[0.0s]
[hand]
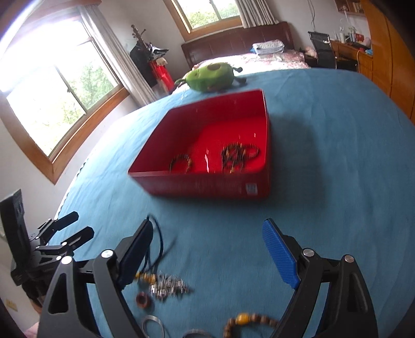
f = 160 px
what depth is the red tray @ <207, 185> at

9.0 inches

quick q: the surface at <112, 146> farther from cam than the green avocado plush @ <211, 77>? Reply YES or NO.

YES

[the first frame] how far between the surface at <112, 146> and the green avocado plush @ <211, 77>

20.0 inches

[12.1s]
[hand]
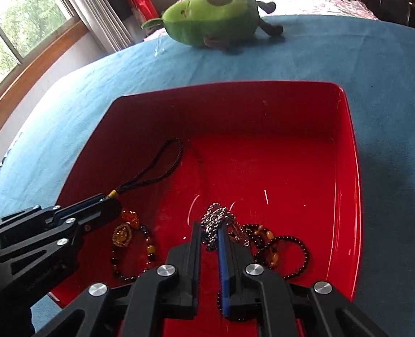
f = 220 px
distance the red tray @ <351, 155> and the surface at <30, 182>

20.4 inches

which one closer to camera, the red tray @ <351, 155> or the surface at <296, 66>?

the red tray @ <351, 155>

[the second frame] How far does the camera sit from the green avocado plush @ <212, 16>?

12.3 inches

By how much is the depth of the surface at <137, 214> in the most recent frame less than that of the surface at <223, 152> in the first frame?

3.4 inches

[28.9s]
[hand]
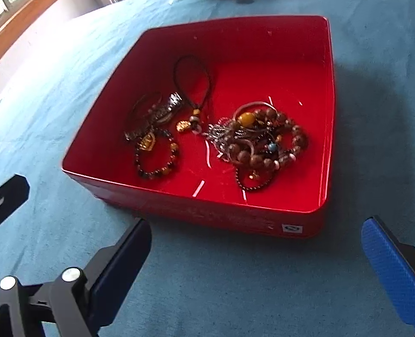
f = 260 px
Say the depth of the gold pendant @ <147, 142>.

11.8 inches

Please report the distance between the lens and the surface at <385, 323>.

5.7 inches

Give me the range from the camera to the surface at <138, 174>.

11.4 inches

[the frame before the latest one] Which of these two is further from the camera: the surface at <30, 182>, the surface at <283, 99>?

the surface at <30, 182>

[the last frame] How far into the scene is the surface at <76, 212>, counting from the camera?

11.6 inches

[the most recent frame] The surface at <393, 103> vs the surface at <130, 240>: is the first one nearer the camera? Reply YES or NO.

NO

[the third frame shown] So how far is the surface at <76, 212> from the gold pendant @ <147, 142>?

5.0 inches

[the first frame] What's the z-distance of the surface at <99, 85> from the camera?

55.6 inches

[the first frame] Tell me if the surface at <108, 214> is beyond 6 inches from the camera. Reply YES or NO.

YES

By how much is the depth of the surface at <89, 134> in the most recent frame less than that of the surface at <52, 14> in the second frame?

35.7 inches

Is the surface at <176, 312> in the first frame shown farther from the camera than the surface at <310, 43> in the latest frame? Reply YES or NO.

NO

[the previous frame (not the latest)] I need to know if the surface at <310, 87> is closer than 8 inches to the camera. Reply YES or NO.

YES

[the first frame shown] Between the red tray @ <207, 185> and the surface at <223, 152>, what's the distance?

4.3 inches

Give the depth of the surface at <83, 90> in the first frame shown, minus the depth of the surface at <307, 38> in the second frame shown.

35.1 inches

